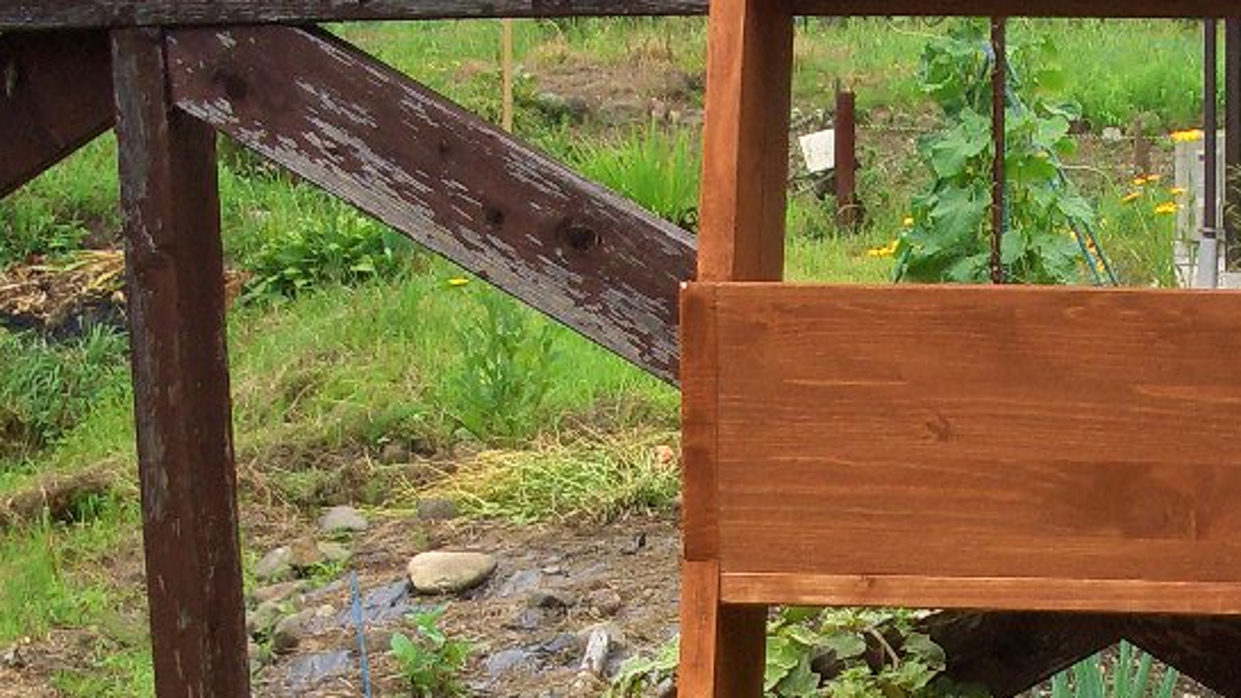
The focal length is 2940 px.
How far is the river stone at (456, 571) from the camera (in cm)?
524.0
